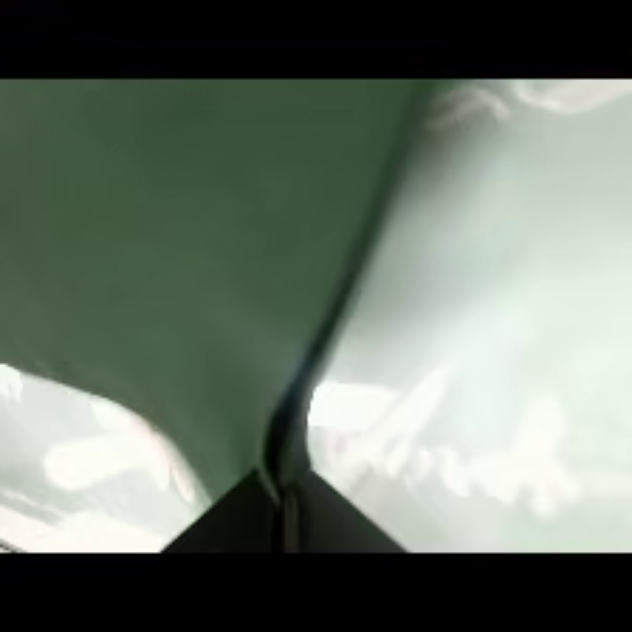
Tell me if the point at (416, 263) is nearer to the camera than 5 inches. no
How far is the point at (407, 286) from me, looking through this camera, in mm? 215
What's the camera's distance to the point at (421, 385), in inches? 9.2
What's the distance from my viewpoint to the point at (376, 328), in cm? 23.2
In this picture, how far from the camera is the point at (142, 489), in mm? 387
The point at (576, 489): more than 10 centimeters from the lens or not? yes
